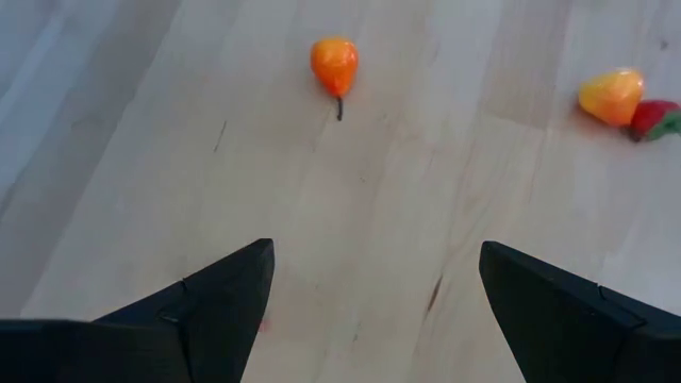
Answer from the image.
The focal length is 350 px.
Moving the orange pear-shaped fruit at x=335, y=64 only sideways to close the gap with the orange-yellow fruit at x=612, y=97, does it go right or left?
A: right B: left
A

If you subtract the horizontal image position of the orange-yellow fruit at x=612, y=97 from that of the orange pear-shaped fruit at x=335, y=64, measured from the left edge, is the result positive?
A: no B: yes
A

